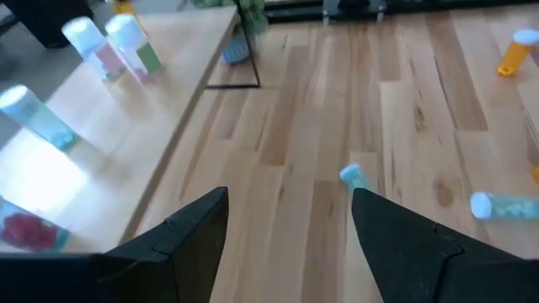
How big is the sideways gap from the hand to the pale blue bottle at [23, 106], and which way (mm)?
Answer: 224 mm left.
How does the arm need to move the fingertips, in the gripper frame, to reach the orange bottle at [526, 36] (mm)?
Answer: 328 mm right, then 79 mm up, then 296 mm forward.
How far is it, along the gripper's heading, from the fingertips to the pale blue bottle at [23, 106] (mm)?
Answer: ~134 mm.
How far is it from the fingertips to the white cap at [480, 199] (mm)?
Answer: ~279 mm.
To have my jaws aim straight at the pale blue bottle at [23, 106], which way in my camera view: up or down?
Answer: Up.
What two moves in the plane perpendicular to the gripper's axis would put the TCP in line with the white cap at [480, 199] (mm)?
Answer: 212 mm right, then 88 mm down.
